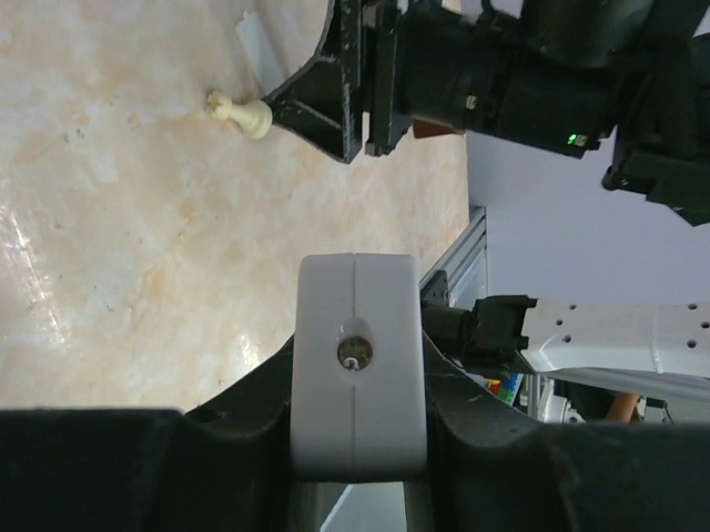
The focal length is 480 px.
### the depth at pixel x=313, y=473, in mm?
69

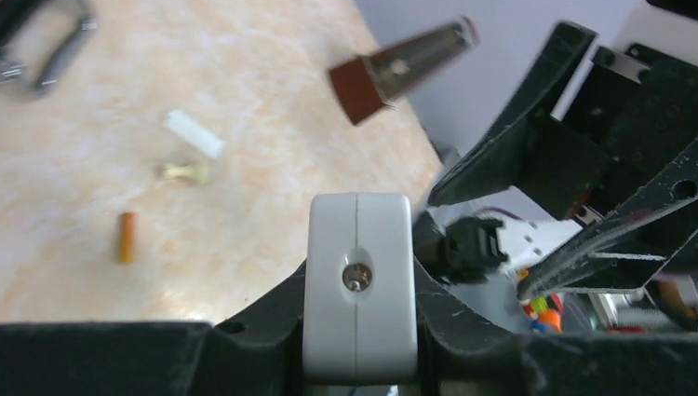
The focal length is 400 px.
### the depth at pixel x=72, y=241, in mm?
318

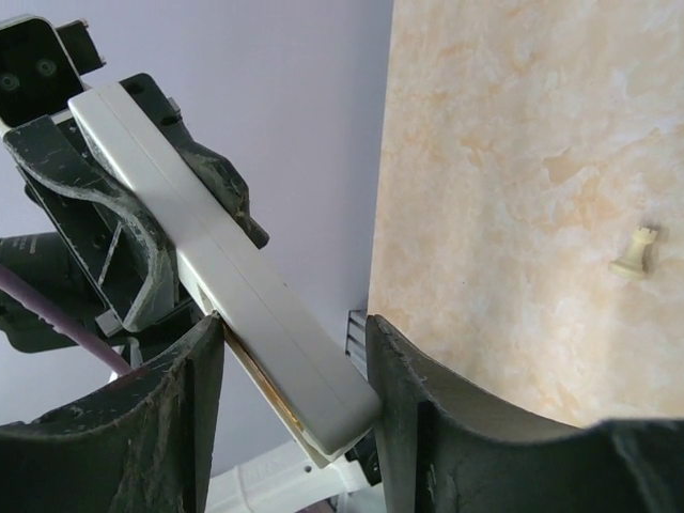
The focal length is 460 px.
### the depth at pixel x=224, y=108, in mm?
649

